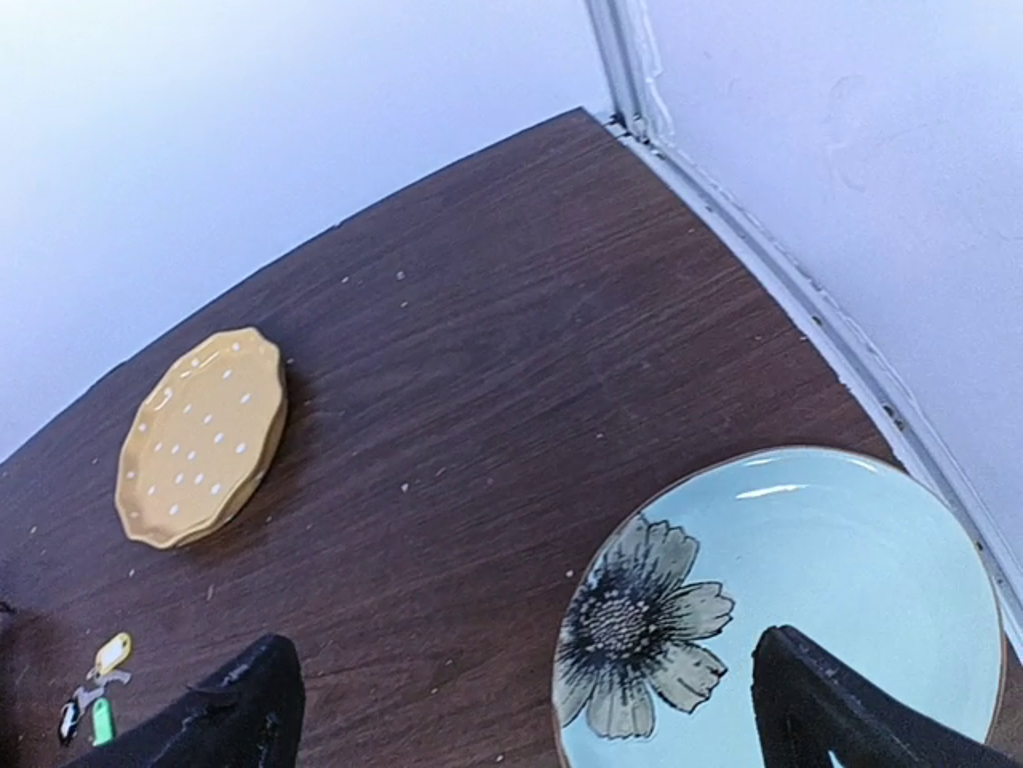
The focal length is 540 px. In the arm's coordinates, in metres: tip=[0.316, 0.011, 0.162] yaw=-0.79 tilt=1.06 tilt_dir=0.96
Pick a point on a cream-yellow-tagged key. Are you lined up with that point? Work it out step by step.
Cream-yellow-tagged key: at (115, 652)
Going straight down, the gripper lands at: (630, 694)
Error right in the image ~ -0.380 m
Error up in the image ~ 0.000 m
Image right, in the arm's axes = (cos(yaw), sin(yaw)) = (cos(-0.79), sin(-0.79)) = (0.704, -0.710)
Image up, in the arm's axes = (-sin(yaw), cos(yaw)) = (0.710, 0.704)
Move = error right * image right + error up * image up = -0.380 * (0.704, -0.710) + 0.000 * (0.710, 0.704) = (-0.268, 0.270) m
New position = tip + move = (0.316, 0.011) + (-0.268, 0.270) = (0.048, 0.281) m
Distance to move = sqrt((-0.268)**2 + 0.270**2) = 0.380 m
Lined up (within 0.02 m)? 0.380 >= 0.02, so no
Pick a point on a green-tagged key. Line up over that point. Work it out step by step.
Green-tagged key: at (101, 708)
Going straight down, the gripper lands at: (630, 694)
Error right in the image ~ -0.391 m
Error up in the image ~ -0.048 m
Image right, in the arm's axes = (cos(yaw), sin(yaw)) = (cos(-0.79), sin(-0.79)) = (0.704, -0.710)
Image up, in the arm's axes = (-sin(yaw), cos(yaw)) = (0.710, 0.704)
Move = error right * image right + error up * image up = -0.391 * (0.704, -0.710) + (-0.048) * (0.710, 0.704) = (-0.309, 0.244) m
New position = tip + move = (0.316, 0.011) + (-0.309, 0.244) = (0.007, 0.255) m
Distance to move = sqrt((-0.309)**2 + 0.244**2) = 0.394 m
Lined up before the move (within 0.02 m)? 0.394 >= 0.02, so no
